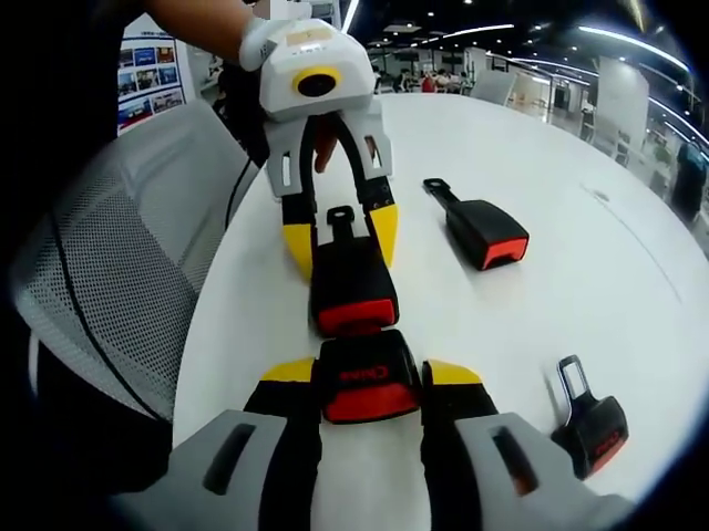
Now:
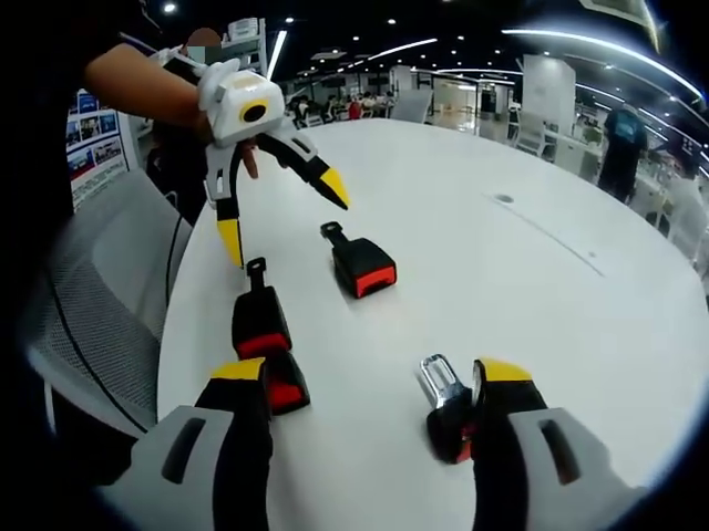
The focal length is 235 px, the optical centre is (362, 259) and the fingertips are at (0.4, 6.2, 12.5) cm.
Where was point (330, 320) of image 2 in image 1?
[447, 292]
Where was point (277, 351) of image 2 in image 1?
[380, 327]
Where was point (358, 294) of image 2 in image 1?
[483, 266]
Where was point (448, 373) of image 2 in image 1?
[580, 381]
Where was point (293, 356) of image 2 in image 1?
[400, 335]
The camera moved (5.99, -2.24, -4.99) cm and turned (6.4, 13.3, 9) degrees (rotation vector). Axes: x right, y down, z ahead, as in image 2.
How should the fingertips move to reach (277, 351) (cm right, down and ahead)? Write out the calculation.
Same point in image 1: (380, 327)
Lens distortion: too large to triangulate
Depth ~ 17.8 cm
Right of the camera ~ -7.1 cm
Down from the camera ~ 7.7 cm
Offset = (right, down, depth) - fingertips = (-7.1, 7.7, 17.8) - (0.4, 6.2, 12.5) = (-7.5, 1.5, 5.3) cm
If I closed now, would that point be between the fingertips? no
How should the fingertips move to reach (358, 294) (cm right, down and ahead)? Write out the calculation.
Same point in image 1: (483, 266)
Lens distortion: too large to triangulate
Depth ~ 23.5 cm
Right of the camera = (x - centre x) * depth / focal length = (358 - 362) * 23.5 / 235 = -0.4 cm
Down from the camera = (y - centre y) * depth / focal length = (294 - 259) * 23.5 / 235 = 3.5 cm
Offset = (right, down, depth) - fingertips = (-0.4, 3.5, 23.5) - (0.4, 6.2, 12.5) = (-0.8, -2.7, 11.0) cm
If I closed now, would that point be between the fingertips? no
